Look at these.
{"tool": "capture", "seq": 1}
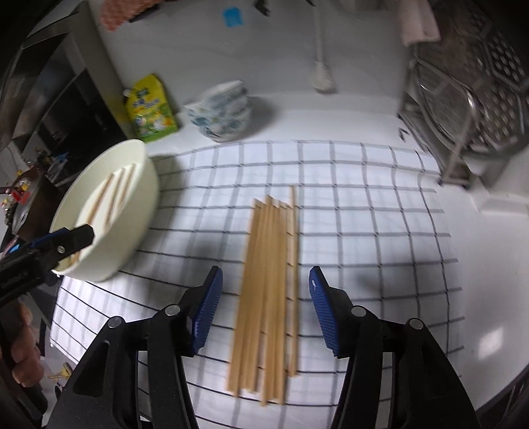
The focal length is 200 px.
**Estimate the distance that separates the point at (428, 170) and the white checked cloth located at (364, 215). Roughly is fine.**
13 centimetres

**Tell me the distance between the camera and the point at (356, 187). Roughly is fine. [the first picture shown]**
26 centimetres

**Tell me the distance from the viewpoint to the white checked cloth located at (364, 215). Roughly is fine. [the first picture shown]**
24 centimetres

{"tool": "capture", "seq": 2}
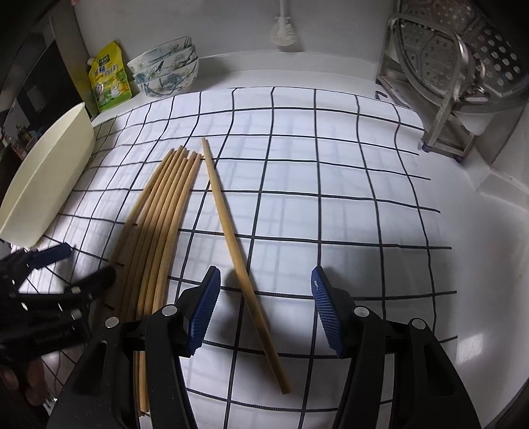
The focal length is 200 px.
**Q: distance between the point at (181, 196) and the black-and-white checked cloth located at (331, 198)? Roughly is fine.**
12 centimetres

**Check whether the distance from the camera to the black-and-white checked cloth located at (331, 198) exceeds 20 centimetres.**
No

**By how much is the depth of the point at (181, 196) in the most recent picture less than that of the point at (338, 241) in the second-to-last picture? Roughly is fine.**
6 centimetres

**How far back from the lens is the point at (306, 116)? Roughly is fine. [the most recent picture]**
20 centimetres

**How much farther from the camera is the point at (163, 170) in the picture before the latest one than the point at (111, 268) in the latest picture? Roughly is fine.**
22 centimetres

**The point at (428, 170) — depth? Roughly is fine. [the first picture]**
22 centimetres

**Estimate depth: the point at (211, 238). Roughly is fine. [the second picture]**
15 centimetres

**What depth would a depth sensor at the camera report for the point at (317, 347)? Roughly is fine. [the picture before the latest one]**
17 centimetres

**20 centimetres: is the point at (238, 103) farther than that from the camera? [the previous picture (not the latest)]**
Yes

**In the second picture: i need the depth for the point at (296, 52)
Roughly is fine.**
27 centimetres

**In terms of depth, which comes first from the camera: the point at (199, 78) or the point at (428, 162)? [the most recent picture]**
The point at (428, 162)

